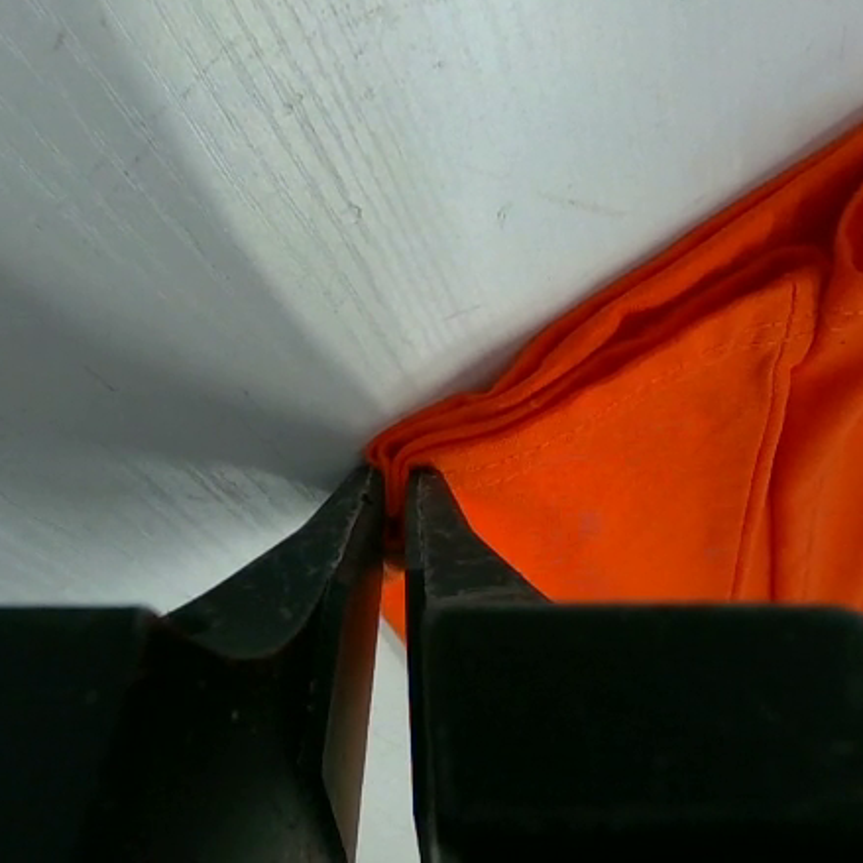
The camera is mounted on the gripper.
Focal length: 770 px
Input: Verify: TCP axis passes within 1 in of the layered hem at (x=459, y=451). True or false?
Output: true
